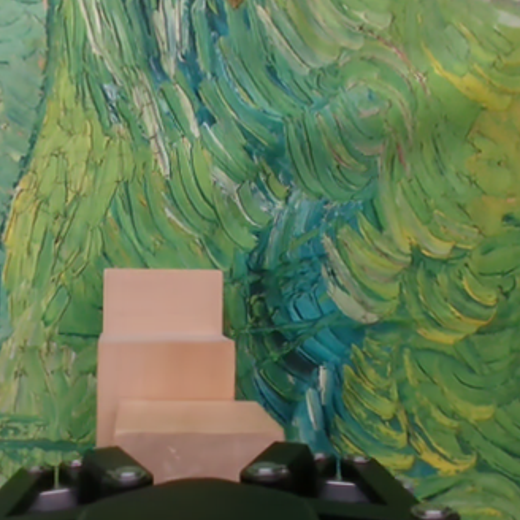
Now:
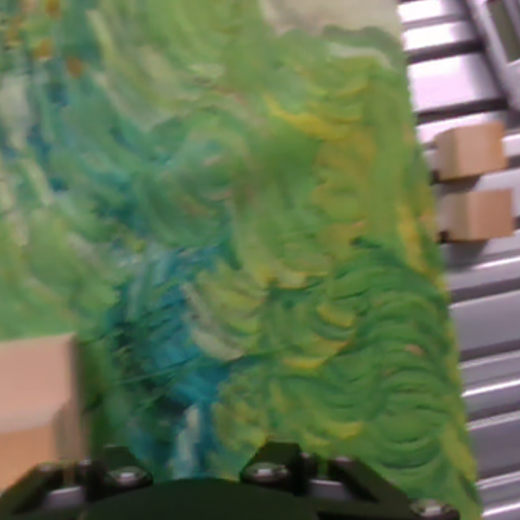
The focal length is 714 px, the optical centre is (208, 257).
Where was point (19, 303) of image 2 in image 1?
[154, 234]
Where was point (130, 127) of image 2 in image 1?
[287, 67]
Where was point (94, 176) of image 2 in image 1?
[245, 113]
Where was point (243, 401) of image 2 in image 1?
[373, 369]
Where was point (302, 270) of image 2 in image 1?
[447, 240]
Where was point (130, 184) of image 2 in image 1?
[282, 126]
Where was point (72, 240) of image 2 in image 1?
[215, 176]
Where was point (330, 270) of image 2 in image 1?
[476, 244]
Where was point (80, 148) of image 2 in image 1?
[235, 81]
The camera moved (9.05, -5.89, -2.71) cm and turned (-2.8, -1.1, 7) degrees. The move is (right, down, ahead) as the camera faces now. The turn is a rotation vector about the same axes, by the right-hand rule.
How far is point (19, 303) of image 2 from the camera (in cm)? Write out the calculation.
Match in image 1: (154, 234)
Lens distortion: small
With the camera's turn undone = (154, 234) rotated by (2.8, 1.1, -7) degrees = (163, 205)
Shift in x = 163 − 19 = 144 px
Pixels from centre = 163 − 208 = -45 px
Depth = (focal length × move right − pixels from centre × move ahead) / shift = (714 × 9.05 − (-45) × (-2.71)) / 144 = (6461.7 − 121.95) / 144 = 6339.75 / 144 = 44.0 cm
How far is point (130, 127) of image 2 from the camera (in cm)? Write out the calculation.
Match in image 1: (287, 67)
Lens distortion: small
With the camera's turn undone = (287, 67) rotated by (2.8, 1.1, -7) degrees = (276, 20)
Shift in x = 276 − 130 = 146 px
Pixels from centre = 276 − 208 = 68 px
Depth = (focal length × move right − pixels from centre × move ahead) / shift = (714 × 9.05 − 68 × (-2.71)) / 146 = (6461.7 − (-184.28)) / 146 = 6645.98 / 146 = 45.5 cm
